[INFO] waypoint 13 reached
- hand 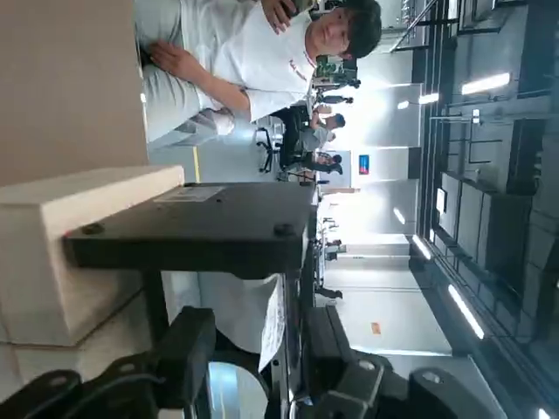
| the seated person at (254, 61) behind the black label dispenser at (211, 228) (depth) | 97.1 centimetres. |
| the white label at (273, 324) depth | 20.4 centimetres. |
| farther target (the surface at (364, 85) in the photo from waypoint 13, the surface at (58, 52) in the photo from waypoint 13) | The surface at (364, 85) in the photo from waypoint 13. |
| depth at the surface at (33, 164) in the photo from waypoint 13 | 30.5 centimetres. |
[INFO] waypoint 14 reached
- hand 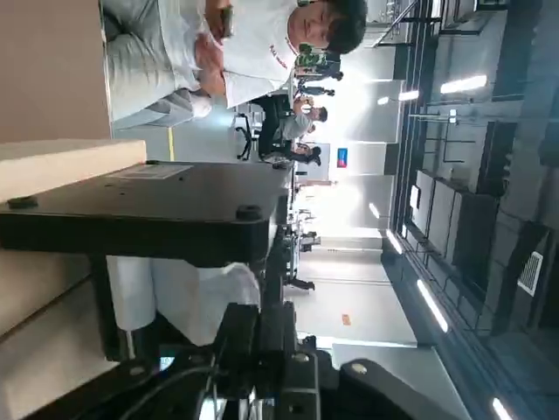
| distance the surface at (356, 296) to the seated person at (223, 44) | 609.2 centimetres. |
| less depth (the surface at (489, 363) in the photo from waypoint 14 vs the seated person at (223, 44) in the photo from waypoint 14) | The seated person at (223, 44) in the photo from waypoint 14. |
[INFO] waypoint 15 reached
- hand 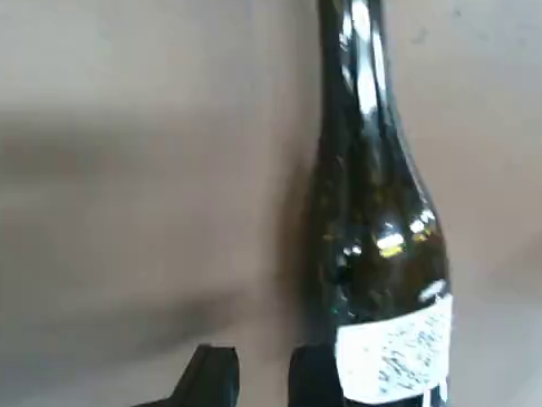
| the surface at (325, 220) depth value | 21.2 centimetres. |
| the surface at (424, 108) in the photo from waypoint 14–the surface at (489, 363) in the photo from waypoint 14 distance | 453.0 centimetres. |
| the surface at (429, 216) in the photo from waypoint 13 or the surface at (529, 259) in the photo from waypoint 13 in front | The surface at (529, 259) in the photo from waypoint 13. |
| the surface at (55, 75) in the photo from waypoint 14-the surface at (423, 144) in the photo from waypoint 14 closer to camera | The surface at (55, 75) in the photo from waypoint 14. |
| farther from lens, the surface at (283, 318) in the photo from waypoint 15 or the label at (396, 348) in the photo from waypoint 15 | The surface at (283, 318) in the photo from waypoint 15. |
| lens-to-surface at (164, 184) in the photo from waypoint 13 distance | 34.4 centimetres. |
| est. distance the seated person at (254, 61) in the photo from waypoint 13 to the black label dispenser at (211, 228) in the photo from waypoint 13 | 111.5 centimetres. |
